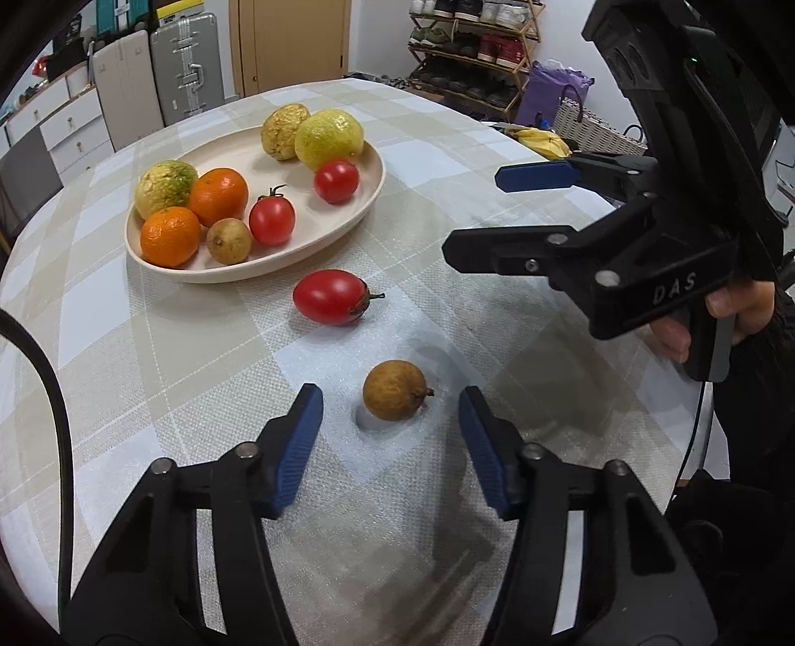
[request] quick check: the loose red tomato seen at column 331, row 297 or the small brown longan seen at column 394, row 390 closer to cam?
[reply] The small brown longan
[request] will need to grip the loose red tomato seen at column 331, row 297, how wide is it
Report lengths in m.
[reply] 0.033 m
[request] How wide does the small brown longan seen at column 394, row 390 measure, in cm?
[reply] 2.4 cm
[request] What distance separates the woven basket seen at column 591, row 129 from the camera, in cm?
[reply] 66.6 cm
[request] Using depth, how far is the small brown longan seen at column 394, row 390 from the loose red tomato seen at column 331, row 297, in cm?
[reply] 4.9 cm
